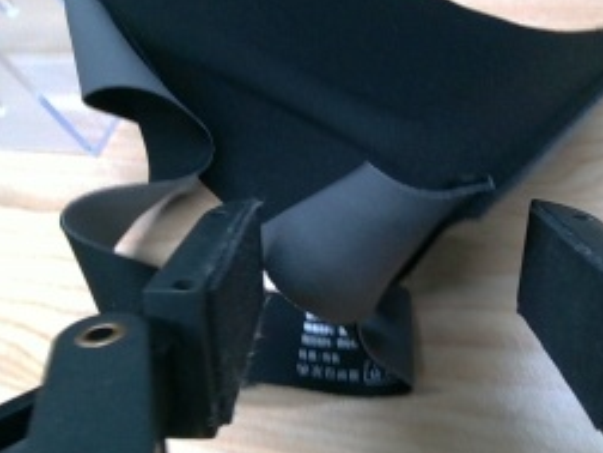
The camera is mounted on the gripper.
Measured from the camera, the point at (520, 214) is 16.0 cm away.
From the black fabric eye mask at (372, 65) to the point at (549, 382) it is 13.1 cm.
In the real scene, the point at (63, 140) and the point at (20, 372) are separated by 9.7 cm, point to point.
